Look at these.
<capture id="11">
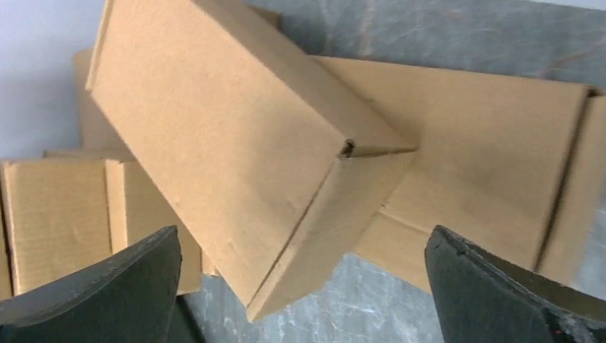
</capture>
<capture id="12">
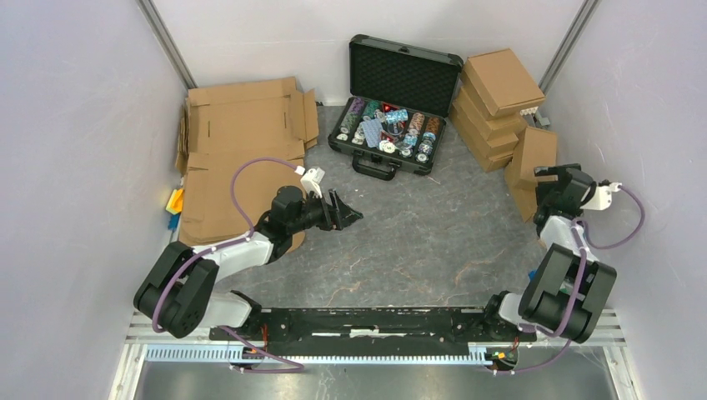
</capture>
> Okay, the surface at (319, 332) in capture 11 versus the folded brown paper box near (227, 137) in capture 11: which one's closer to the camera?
The folded brown paper box near (227, 137) in capture 11
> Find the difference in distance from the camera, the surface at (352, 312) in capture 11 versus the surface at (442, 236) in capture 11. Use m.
0.147 m
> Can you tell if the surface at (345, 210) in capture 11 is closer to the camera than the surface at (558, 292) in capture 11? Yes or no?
No
